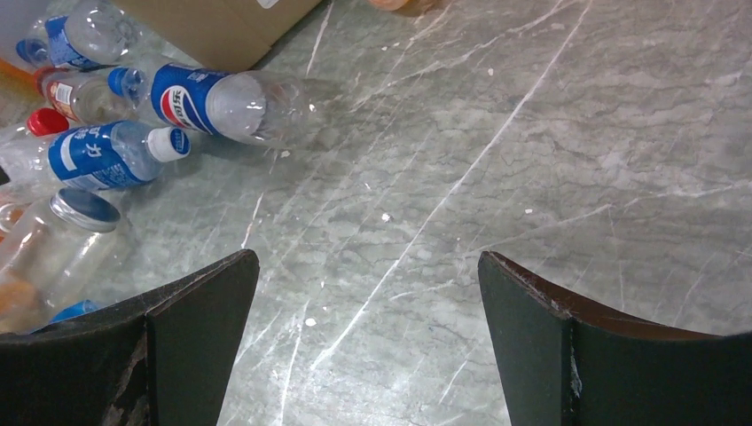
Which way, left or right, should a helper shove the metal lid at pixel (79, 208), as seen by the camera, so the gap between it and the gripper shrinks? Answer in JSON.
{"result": "right"}

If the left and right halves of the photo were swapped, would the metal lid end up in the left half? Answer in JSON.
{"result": "no"}

